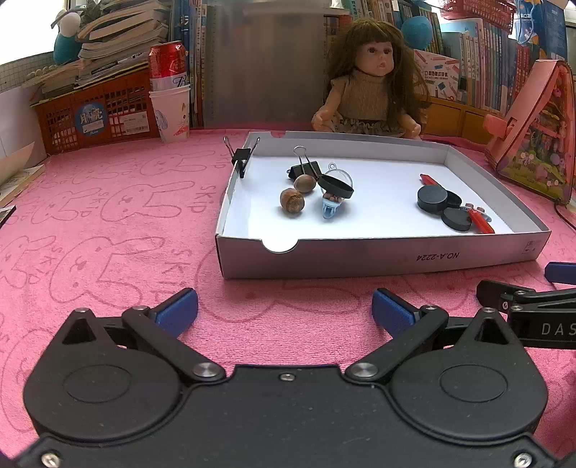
<question>Which is closest to the camera between the spot at 436,330 and the spot at 255,318?</question>
<answer>Closer: the spot at 436,330</answer>
<question>What's the z-distance of the spot at 429,261 from the camera?</question>
<answer>166 mm or so.</answer>
<question>Which of the spot at 151,128 or the spot at 111,242 is the shorter distance from the camera?</question>
<answer>The spot at 111,242 is nearer.</answer>
<question>Is it more than 400 mm from the camera to the spot at 229,318? Reply YES or NO.</question>
<answer>NO</answer>
<question>How far is the spot at 239,300 from me, looking through this camera?</question>
<answer>158 mm.</answer>
<question>Estimate how far the spot at 229,318 lies from the spot at 151,128 in the physical scene.</question>
<answer>Roughly 463 mm in a straight line.</answer>
